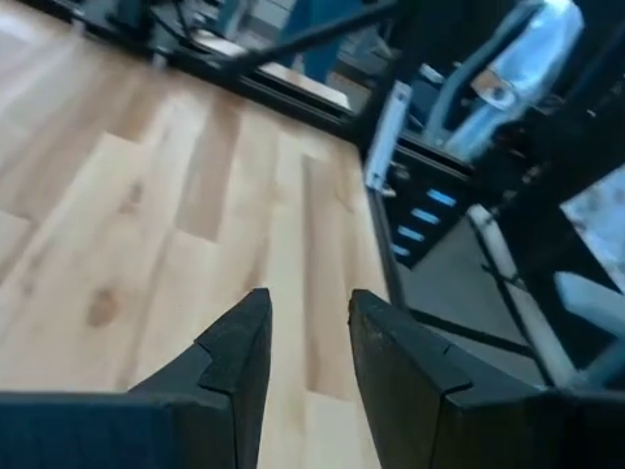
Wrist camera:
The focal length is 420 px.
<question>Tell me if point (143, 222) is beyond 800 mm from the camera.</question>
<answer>no</answer>
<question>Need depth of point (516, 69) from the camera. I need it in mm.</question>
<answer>1737 mm</answer>
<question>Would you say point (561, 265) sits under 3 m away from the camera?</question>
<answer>yes</answer>
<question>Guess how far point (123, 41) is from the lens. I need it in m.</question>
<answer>0.534 m</answer>
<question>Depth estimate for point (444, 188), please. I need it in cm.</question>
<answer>71.8 cm</answer>
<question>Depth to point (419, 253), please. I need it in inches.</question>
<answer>31.5 in</answer>
